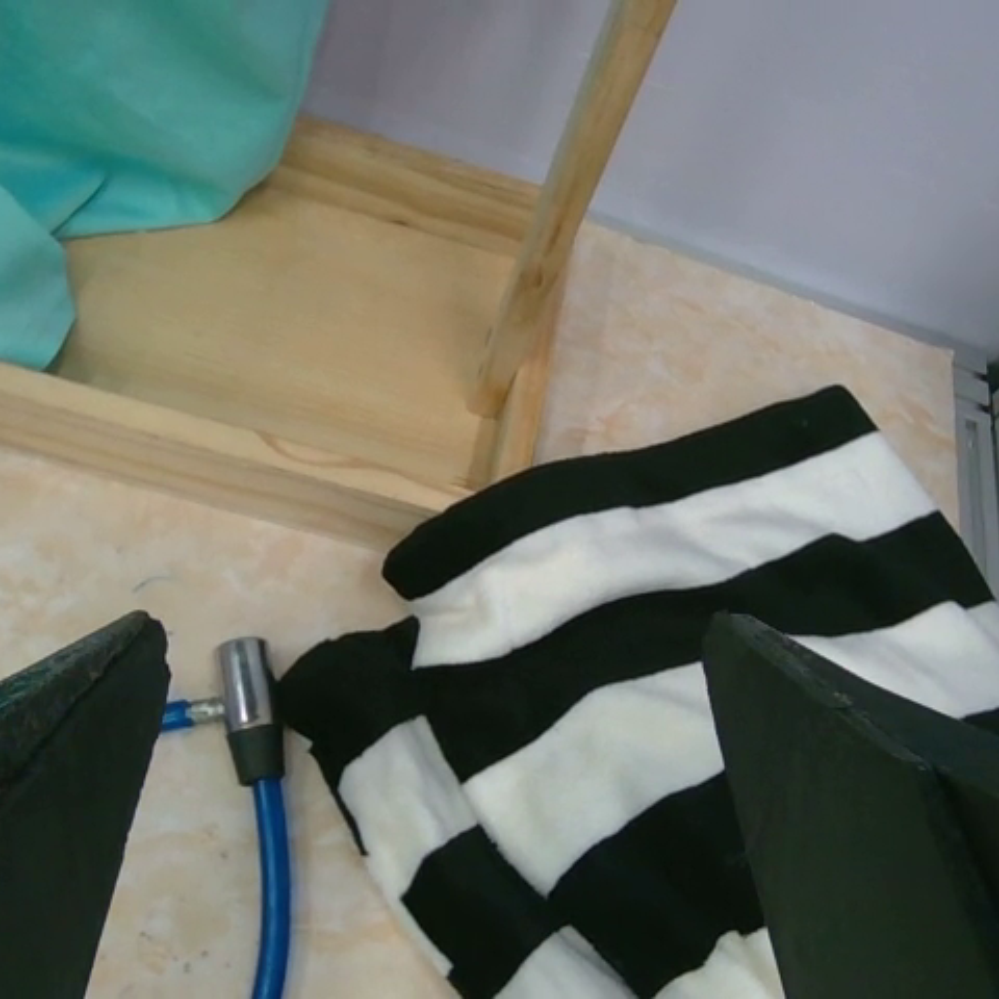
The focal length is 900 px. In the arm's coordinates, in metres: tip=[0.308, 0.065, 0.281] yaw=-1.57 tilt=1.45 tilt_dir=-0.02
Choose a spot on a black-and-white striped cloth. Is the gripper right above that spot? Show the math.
Black-and-white striped cloth: pixel (667, 625)
Where the gripper would land: (323, 905)
Offset right in the image ≈ 0.146 m
Offset up in the image ≈ 0.120 m
Image right, in the arm's axes = (cos(yaw), sin(yaw)) = (cos(-1.57), sin(-1.57)) = (0.001, -1.000)
Image up, in the arm's axes = (-sin(yaw), cos(yaw)) = (1.000, 0.001)
Move = offset right × image right + offset up × image up = 0.146 × (0.001, -1.000) + 0.120 × (1.000, 0.001) = (0.120, -0.146) m
Target = tip + move = (0.308, 0.065) + (0.120, -0.146) = (0.428, -0.081) m
Distance to move = √(0.120² + (-0.146)²) = 0.189 m
Lined up (within 0.02 m)? 0.189 ≥ 0.02, so no
